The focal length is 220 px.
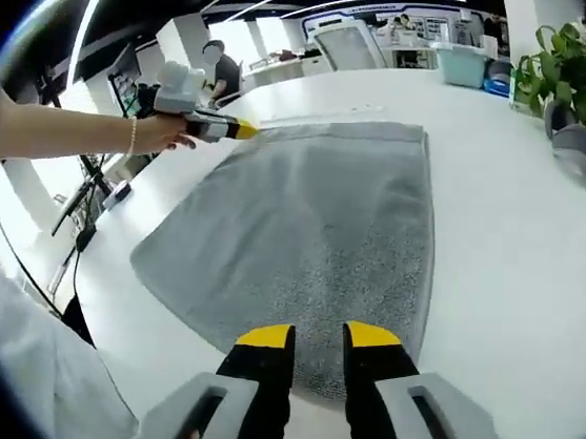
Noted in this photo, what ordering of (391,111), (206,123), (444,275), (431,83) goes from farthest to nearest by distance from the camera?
(431,83), (391,111), (206,123), (444,275)

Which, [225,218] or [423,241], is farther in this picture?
[225,218]

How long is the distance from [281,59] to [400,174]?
13.406 ft

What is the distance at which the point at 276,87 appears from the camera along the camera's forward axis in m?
0.878

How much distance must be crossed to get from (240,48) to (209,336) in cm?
617.0

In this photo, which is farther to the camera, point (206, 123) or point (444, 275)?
point (206, 123)

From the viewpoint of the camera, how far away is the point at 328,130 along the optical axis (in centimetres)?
34.9

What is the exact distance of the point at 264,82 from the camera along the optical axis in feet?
9.564

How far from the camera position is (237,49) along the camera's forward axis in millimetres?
4231

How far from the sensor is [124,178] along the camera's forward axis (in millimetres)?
2276

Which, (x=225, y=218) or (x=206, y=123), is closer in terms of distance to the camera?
(x=225, y=218)

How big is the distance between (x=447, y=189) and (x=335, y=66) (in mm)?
1318

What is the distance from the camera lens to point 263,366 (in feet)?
0.235

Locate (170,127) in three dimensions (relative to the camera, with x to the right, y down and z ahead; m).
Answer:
(-0.181, -0.134, 0.270)

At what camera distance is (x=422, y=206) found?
183mm

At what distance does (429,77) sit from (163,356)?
0.936 metres

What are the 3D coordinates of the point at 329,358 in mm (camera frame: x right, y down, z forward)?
(22, 89, 121)

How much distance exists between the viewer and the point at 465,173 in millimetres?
195

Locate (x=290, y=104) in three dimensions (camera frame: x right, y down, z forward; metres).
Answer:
(-0.011, -0.323, 0.564)

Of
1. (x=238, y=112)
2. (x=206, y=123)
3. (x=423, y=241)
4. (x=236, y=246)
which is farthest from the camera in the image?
(x=238, y=112)

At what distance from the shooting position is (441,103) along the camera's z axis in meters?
0.351

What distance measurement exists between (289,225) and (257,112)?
1.698 ft

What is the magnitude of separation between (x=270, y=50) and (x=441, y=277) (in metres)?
6.609
